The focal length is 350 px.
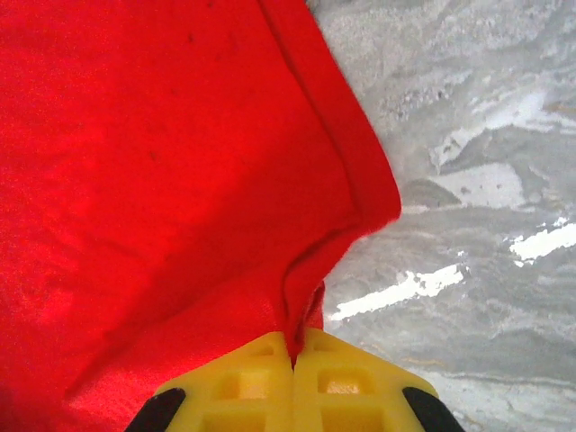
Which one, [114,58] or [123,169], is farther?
[123,169]

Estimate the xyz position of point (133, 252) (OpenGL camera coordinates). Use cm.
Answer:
(-10.2, -2.4, -23.0)

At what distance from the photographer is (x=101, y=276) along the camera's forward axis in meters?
0.25

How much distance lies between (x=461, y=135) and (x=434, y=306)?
85 millimetres

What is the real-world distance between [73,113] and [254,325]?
0.550 feet

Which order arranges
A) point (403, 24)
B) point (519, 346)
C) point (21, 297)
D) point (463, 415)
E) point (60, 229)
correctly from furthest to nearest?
1. point (21, 297)
2. point (60, 229)
3. point (463, 415)
4. point (519, 346)
5. point (403, 24)

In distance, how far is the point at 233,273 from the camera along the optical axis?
207 mm

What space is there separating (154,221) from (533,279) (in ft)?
0.67

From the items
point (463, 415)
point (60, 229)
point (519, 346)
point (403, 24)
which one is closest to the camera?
point (403, 24)

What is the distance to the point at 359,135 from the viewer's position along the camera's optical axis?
0.16 metres

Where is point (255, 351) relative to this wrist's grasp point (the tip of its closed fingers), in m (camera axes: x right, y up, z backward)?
(-0.009, 0.005, 0.014)

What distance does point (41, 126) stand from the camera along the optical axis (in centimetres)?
22.2

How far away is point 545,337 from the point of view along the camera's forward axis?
0.534 ft

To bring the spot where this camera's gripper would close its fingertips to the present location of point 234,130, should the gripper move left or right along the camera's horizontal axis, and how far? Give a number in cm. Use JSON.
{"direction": "left", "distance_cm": 2.9}

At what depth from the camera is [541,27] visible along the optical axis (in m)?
0.13

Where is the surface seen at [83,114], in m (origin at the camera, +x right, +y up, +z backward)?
(-0.123, 0.061, -0.208)

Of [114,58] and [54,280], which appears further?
[54,280]

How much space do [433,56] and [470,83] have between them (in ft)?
0.06

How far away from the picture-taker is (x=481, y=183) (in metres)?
0.15

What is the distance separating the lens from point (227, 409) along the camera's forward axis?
0.06 meters

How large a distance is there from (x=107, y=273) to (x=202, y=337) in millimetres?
84

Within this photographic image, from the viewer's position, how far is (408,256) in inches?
6.78

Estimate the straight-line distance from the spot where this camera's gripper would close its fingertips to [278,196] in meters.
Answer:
0.10

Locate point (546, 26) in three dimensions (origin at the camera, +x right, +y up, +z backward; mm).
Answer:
(93, 69, -126)

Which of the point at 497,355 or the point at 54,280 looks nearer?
the point at 497,355

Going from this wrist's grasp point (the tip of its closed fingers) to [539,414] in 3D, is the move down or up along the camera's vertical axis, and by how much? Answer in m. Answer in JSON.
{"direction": "down", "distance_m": 0.065}

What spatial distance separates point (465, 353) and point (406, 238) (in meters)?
0.07
